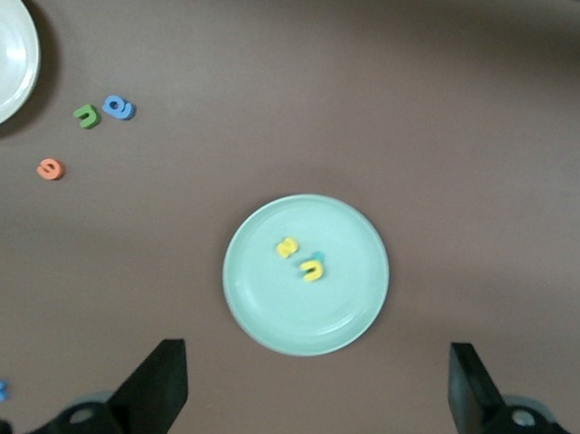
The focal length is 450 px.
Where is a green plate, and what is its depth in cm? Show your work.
Location: (331, 317)
Endpoints: (222, 275), (389, 275)
Apparent size = 389 - 222 = 167 px
Real size ≈ 20.2 cm
Depth = focal length · real size / apparent size = 450 · 20.2 / 167 = 54.4 cm
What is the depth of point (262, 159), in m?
0.560
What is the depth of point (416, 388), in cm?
57.7
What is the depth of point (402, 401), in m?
0.577
